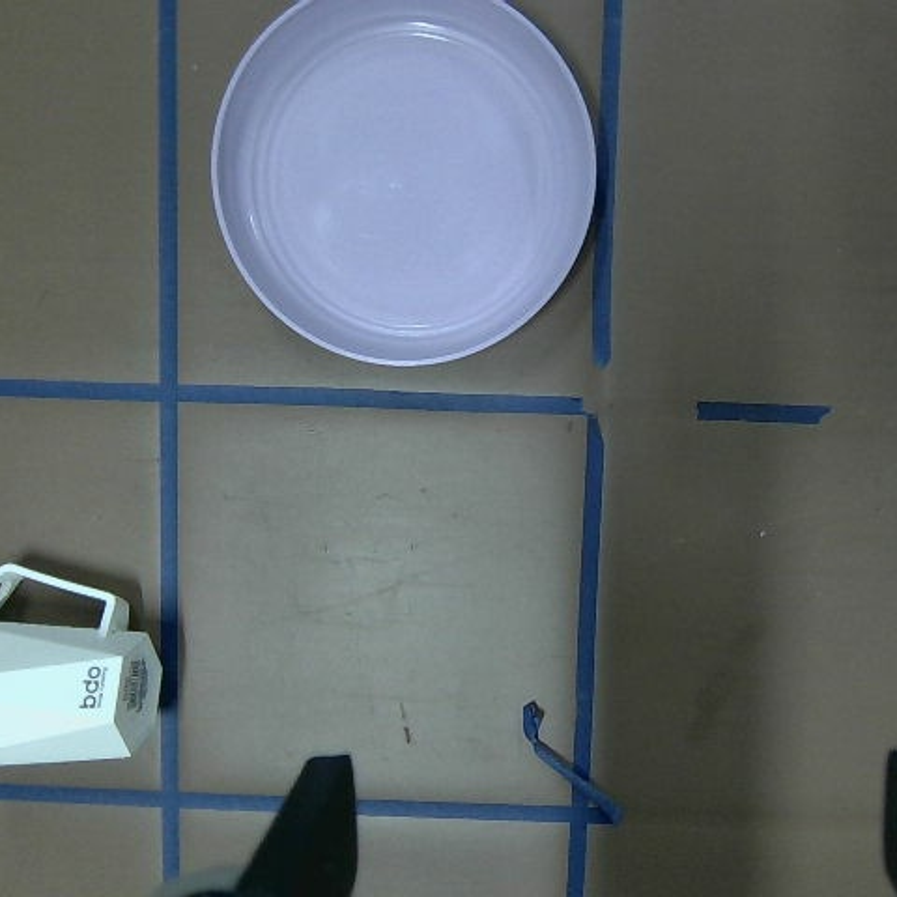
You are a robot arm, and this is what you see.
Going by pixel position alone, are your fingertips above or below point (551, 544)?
The fingertips appear below point (551, 544) in the shot.
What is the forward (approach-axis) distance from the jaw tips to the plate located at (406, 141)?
About 32.9 cm along the axis.
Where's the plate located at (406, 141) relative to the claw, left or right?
I'd say left.
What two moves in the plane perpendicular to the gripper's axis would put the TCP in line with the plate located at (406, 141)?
It's 9.5 cm to the left and 19.2 cm up in the gripper's frame.
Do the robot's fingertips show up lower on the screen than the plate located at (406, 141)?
Yes.
